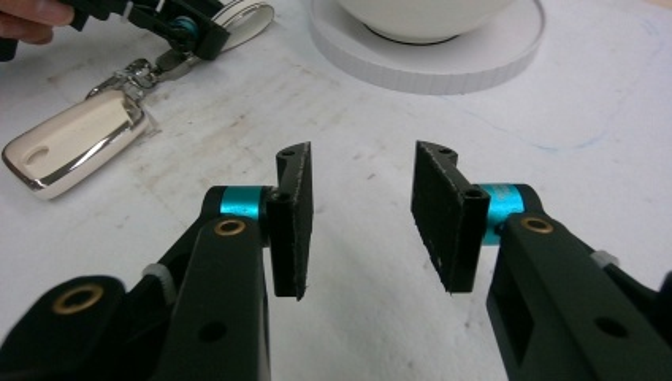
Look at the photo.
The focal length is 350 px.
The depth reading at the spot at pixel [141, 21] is 19.4 centimeters.
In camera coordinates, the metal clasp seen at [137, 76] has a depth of 21.6 centimeters.
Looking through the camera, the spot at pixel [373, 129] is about 19.6 centimeters away.
